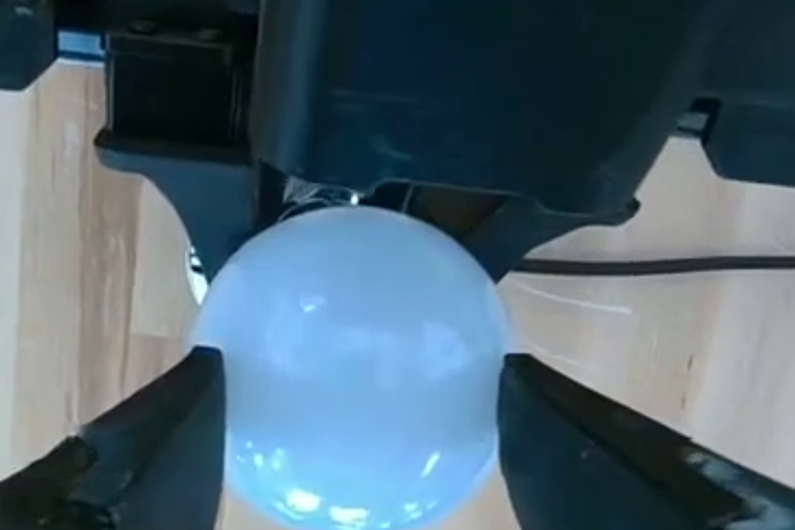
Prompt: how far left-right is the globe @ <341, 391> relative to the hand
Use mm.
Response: 4 mm left

